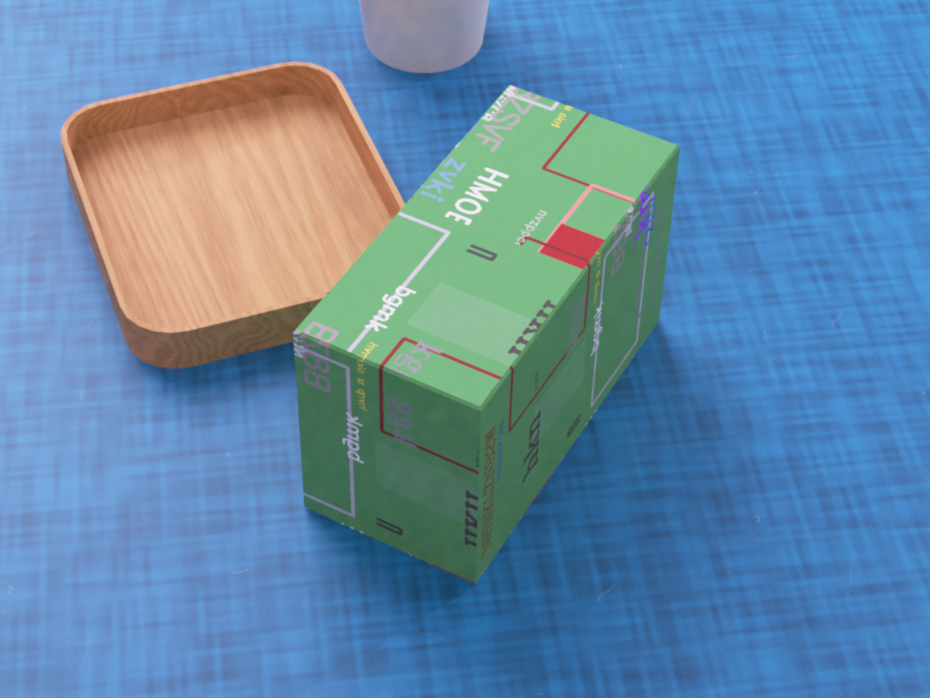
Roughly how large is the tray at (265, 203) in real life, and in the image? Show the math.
Actual size ~ 10.6 cm
Endpoints: (92, 247), (388, 173)
Size in the image = sqrt((388 - 92)**2 + (247 - 173)**2) = 305 px
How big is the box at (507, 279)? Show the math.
Actual size ~ 15.0 cm
Endpoints: (339, 522), (617, 123)
Size in the image = sqrt((617 - 339)**2 + (522 - 123)**2) = 486 px
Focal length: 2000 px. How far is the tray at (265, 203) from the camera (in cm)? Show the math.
Distance from the camera = focal length * actual size / size in the image = 2000 * 10.6 / 305 = 69.5 cm
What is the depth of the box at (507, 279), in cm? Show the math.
Distance from the camera = focal length * actual size / size in the image = 2000 * 15.0 / 486 = 61.7 cm
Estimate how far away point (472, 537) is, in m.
0.58
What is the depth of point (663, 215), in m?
0.63
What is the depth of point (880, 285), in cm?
68.9
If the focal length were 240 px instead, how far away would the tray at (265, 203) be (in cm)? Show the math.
Distance from the camera = focal length * actual size / size in the image = 240 * 10.6 / 305 = 8.3 cm
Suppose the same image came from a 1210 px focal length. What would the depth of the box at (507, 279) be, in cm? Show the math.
Distance from the camera = focal length * actual size / size in the image = 1210 * 15.0 / 486 = 37.3 cm
